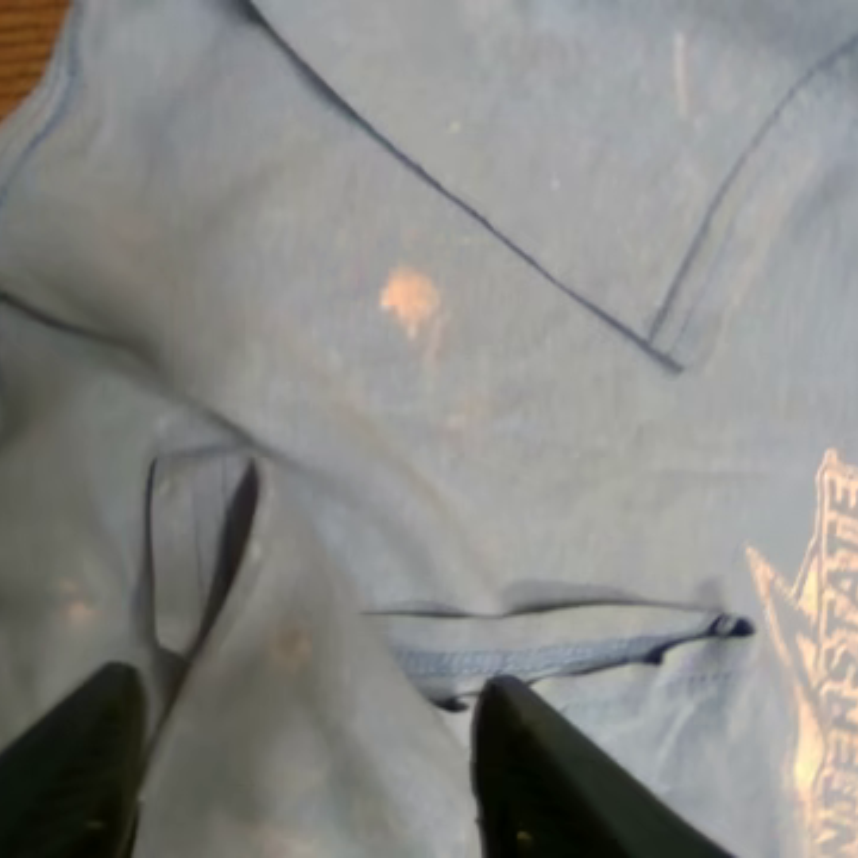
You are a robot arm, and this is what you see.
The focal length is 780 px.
Q: Which horizontal and vertical shift centers the end effector on the gray garment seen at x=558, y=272, in millimetres?
A: right: 59 mm, then up: 25 mm
Q: If the gripper moves 50 mm in the direction it points, is it still short of the gray garment, or not? Reply YES or NO.
A: YES
